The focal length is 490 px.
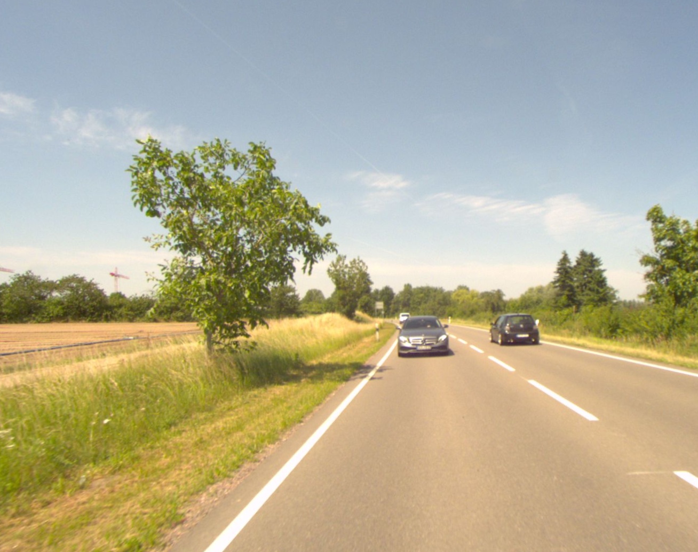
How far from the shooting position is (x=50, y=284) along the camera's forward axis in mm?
64764

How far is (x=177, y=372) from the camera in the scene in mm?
10820

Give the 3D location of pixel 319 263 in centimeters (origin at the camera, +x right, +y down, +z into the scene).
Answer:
(-67, -29, 1329)

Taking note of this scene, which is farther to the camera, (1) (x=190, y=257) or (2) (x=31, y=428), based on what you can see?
(1) (x=190, y=257)

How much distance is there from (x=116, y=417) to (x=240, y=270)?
5031 millimetres

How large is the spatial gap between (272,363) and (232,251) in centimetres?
358

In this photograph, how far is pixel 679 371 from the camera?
1053 centimetres

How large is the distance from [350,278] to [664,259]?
1461 inches

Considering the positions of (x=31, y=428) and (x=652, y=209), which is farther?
(x=652, y=209)

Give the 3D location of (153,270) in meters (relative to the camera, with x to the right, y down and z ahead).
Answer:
(-4.31, -0.08, 11.98)

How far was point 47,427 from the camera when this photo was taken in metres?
7.03

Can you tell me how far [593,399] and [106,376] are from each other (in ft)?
28.8

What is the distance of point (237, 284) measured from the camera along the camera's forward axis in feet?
39.2

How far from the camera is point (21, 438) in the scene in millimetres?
6344

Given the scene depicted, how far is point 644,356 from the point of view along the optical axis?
14177mm

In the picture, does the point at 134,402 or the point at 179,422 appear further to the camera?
the point at 134,402

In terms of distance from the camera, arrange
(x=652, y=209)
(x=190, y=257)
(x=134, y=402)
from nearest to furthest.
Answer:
(x=134, y=402), (x=190, y=257), (x=652, y=209)

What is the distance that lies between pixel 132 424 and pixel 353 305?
153 ft

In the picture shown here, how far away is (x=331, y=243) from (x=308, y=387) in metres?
3.76

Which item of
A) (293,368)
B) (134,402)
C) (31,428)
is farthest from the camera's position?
(293,368)

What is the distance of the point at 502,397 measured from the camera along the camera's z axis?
8.80 metres

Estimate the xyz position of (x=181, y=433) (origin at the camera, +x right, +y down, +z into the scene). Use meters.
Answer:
(-2.52, 2.43, 7.80)

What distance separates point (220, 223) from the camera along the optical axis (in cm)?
1196
